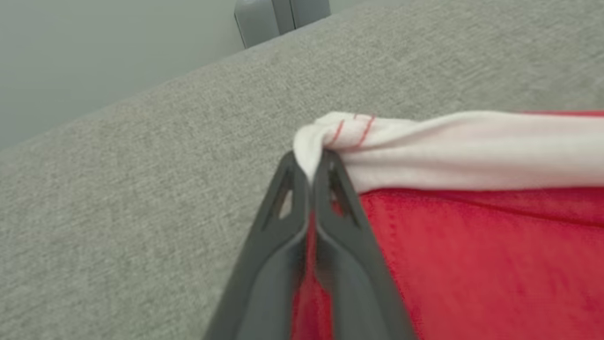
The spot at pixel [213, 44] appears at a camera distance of 0.44m.
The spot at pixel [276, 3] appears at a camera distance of 0.43m.
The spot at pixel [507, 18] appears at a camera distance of 0.15m.
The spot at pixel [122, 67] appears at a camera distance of 0.41m.
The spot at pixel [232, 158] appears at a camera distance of 0.13m.
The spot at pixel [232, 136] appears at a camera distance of 0.14m.
